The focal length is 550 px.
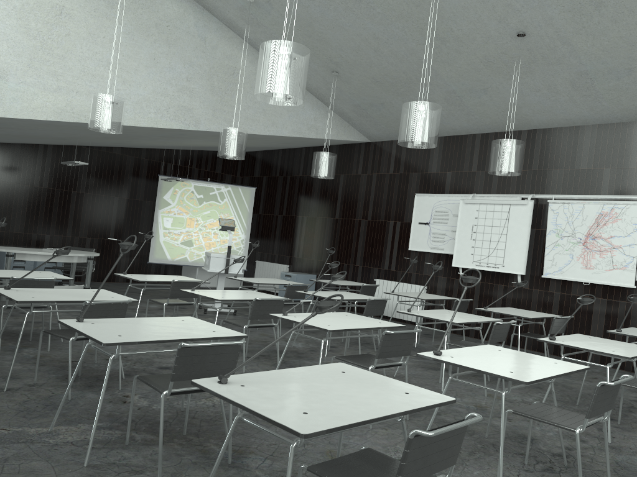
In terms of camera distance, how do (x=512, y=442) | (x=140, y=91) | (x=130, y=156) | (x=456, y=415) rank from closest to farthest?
1. (x=512, y=442)
2. (x=456, y=415)
3. (x=140, y=91)
4. (x=130, y=156)

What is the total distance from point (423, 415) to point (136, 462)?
2.26 m

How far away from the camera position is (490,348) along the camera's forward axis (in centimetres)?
382

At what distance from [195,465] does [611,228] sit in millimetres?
6287

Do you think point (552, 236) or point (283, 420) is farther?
point (552, 236)

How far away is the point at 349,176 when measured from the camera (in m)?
10.8

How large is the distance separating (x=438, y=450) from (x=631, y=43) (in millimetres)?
5718

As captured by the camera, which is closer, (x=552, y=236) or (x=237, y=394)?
(x=237, y=394)

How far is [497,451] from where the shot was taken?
3696 mm

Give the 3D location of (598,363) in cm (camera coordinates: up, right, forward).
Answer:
(-165, 371, 731)

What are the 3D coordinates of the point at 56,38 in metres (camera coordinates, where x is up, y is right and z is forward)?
(2.38, -3.10, 6.53)

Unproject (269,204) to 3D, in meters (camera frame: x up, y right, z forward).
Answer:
(0.78, -1.12, 12.50)

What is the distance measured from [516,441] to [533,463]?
0.40m

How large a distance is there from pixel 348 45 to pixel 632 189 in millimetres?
4234

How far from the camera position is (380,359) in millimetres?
4255

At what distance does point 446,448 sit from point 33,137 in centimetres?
877

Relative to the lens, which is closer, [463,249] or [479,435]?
[479,435]

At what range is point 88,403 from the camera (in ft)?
12.5

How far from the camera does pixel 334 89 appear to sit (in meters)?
8.45

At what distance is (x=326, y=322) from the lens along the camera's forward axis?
14.0 feet

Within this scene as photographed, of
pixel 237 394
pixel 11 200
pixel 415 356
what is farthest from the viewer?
pixel 11 200

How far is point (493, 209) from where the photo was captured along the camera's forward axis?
8308mm

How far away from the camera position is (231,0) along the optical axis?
7514 millimetres
